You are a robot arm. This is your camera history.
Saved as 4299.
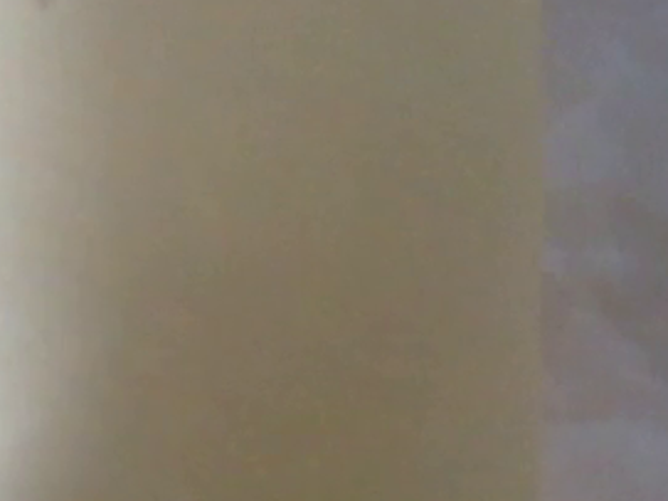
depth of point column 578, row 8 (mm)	139
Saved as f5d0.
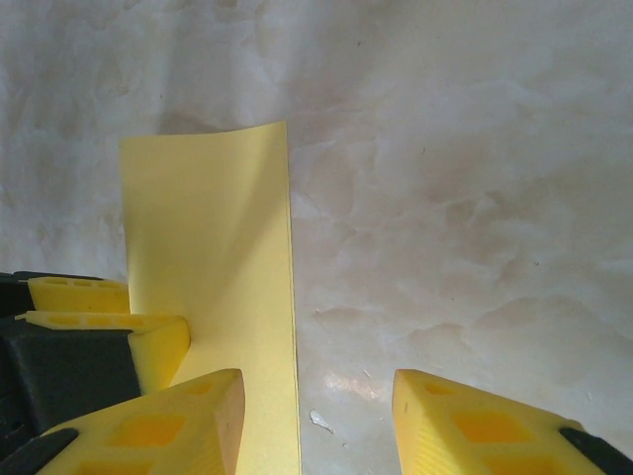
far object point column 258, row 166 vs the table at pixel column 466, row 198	point column 258, row 166
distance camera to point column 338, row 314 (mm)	152
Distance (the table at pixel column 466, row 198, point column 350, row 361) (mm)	75
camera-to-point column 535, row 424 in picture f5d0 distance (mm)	65
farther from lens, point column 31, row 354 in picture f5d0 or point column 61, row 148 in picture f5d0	point column 61, row 148 in picture f5d0
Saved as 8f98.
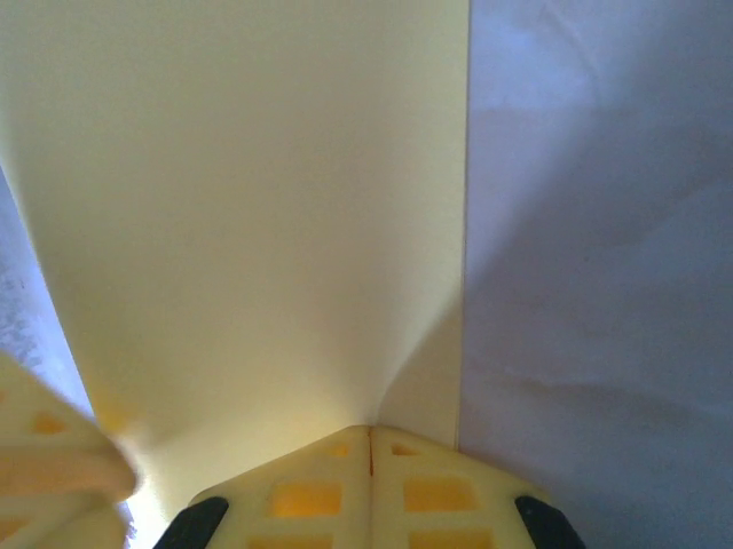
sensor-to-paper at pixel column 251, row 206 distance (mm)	89
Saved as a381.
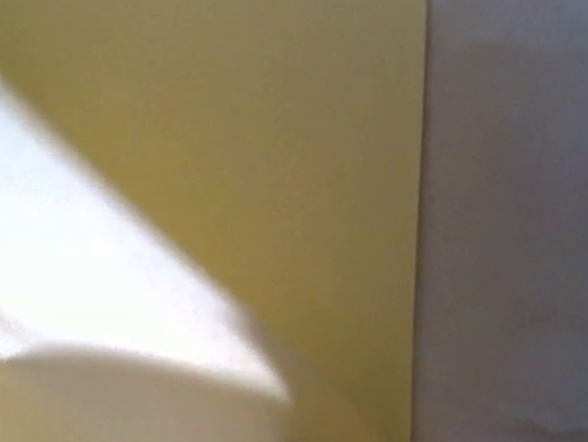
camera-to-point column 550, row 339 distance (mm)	63
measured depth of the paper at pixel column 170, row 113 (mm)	83
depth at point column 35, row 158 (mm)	104
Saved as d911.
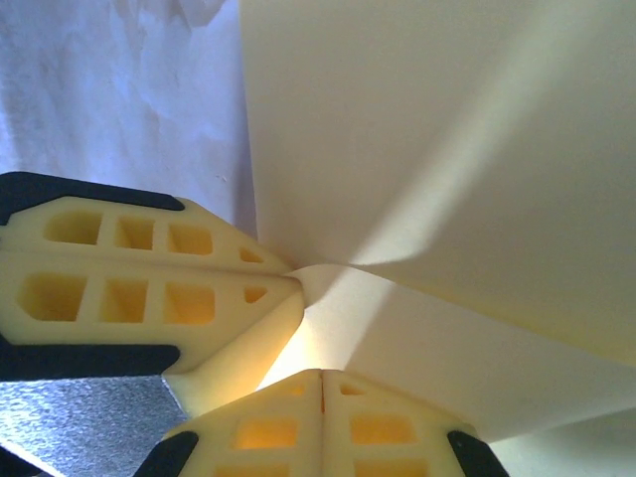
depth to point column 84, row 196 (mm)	91
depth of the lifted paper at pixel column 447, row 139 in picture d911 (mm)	68
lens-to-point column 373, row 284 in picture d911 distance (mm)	87
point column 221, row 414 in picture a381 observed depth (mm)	94
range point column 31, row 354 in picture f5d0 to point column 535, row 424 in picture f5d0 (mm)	144
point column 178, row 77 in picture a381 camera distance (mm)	81
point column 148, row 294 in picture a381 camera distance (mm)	97
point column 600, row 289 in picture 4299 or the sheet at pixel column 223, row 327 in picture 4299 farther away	point column 600, row 289 in picture 4299
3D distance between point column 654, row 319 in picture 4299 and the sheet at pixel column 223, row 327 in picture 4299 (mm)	98
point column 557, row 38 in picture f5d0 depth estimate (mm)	106
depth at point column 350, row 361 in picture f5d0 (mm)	151
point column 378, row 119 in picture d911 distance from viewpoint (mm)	76
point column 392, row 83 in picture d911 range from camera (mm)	72
